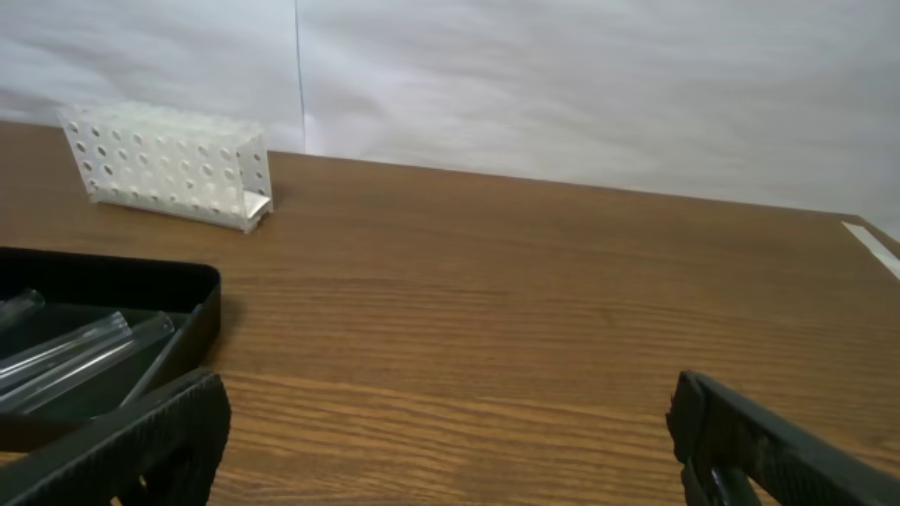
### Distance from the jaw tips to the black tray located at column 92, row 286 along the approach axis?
Roughly 20.7 centimeters.

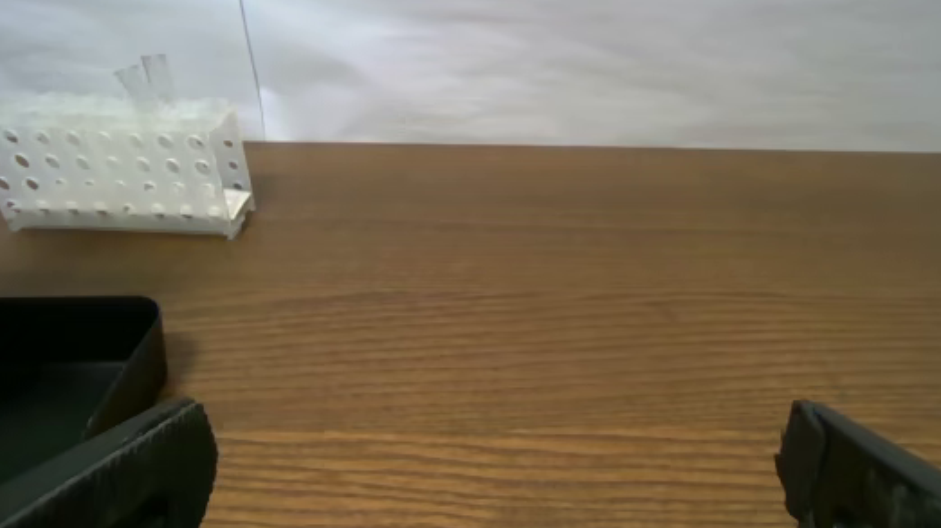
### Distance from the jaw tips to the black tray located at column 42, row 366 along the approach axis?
Roughly 18.8 centimeters.

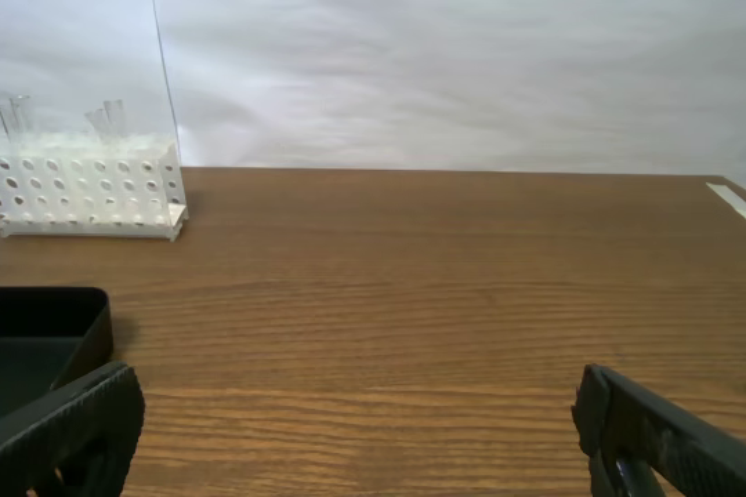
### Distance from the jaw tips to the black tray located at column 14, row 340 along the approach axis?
Roughly 18.8 centimeters.

